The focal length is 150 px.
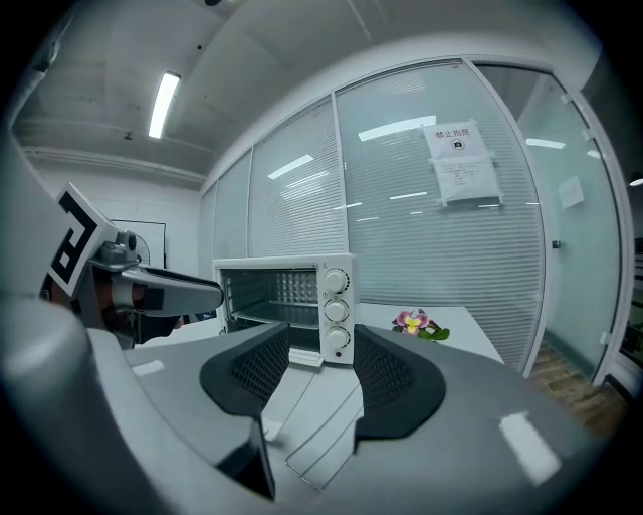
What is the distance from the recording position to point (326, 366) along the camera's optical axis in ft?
1.026

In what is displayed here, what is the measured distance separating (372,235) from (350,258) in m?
0.546

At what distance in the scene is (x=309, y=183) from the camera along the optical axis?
1.011 metres

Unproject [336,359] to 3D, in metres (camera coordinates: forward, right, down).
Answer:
(0.297, 0.029, 0.239)

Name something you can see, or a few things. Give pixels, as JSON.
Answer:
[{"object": "wall notice", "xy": [459, 152]}]

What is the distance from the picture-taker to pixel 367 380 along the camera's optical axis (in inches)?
2.95

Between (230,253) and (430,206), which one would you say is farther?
(230,253)

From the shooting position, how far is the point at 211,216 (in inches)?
83.32

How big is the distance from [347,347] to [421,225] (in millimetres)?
652

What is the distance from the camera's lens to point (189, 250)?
97.32 inches

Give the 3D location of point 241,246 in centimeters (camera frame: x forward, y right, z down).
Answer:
(150.6, -86.9, -5.8)

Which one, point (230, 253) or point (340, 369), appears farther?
point (230, 253)

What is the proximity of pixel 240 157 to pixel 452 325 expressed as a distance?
2.465 m

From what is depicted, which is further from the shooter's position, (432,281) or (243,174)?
(243,174)

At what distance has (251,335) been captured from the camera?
0.235 feet

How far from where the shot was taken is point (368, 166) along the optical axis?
31.09 inches

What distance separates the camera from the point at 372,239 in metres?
0.787

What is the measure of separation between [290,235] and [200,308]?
39.58 inches
